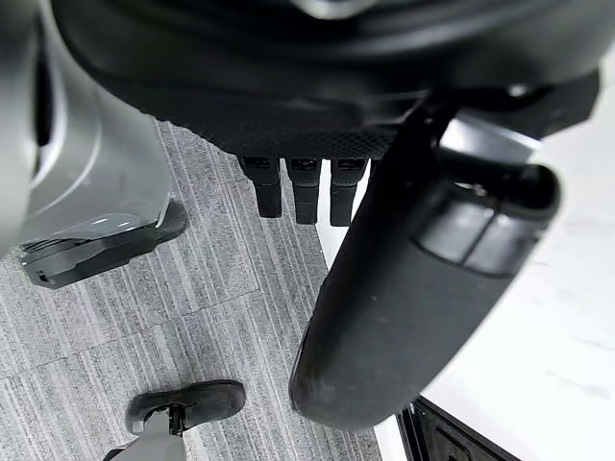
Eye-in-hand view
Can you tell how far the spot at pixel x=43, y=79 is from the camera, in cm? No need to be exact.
8 cm

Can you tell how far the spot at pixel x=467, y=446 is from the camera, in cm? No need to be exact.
36 cm

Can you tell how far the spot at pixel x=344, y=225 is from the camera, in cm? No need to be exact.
17 cm

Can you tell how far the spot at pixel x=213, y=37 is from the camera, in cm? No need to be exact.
4 cm

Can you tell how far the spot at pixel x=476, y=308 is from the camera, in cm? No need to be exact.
5 cm

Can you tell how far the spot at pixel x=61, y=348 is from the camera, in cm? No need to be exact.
49 cm

